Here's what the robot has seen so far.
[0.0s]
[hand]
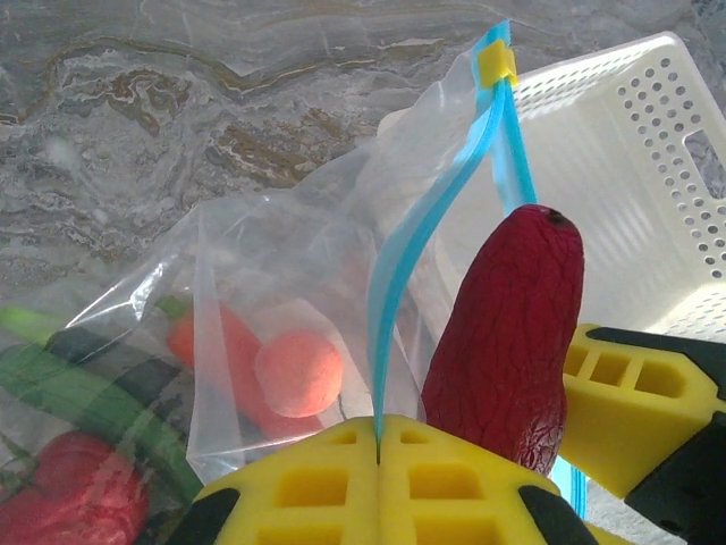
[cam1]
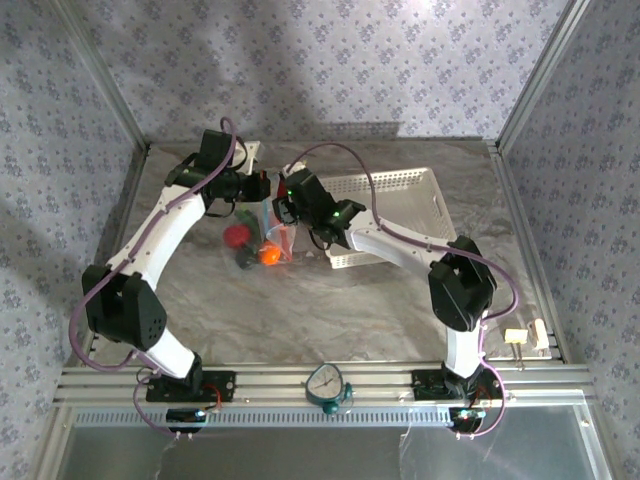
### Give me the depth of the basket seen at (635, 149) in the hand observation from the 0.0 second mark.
0.464 meters.

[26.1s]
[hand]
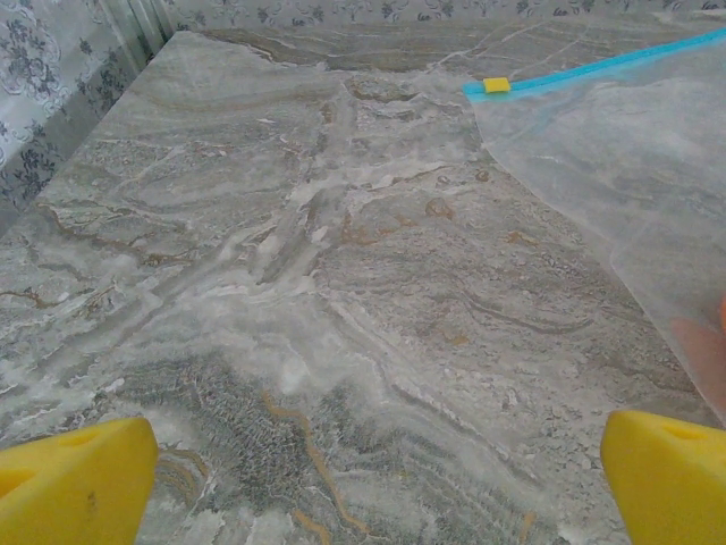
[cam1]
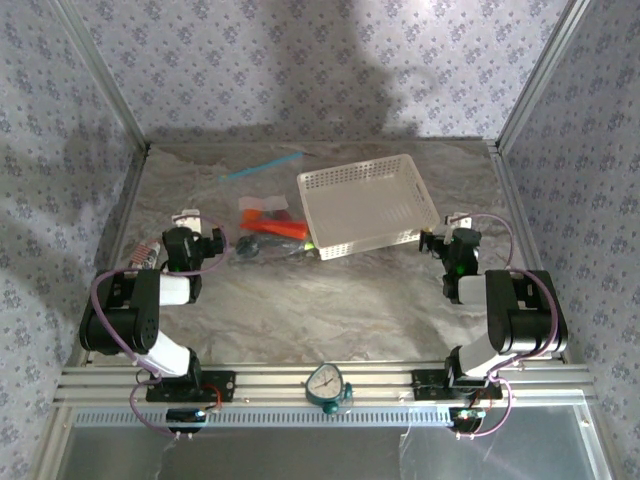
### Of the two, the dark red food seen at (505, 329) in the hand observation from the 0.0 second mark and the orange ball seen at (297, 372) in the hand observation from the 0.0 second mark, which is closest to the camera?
The dark red food.

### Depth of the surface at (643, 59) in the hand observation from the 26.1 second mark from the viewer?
0.298 meters.

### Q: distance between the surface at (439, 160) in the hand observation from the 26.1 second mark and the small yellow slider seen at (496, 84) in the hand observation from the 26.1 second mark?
0.087 meters.

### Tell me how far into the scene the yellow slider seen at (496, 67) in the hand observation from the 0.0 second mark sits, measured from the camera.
0.122 meters.

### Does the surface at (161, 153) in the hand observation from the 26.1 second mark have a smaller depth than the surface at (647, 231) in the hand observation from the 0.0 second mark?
Yep.

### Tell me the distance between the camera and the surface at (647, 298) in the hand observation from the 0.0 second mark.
0.429 meters.

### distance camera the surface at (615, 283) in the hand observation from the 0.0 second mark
0.420 meters.

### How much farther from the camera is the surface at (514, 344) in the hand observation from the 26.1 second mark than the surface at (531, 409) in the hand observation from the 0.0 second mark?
0.073 meters.

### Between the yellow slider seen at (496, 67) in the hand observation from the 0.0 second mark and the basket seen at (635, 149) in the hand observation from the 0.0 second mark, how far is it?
0.427 meters.

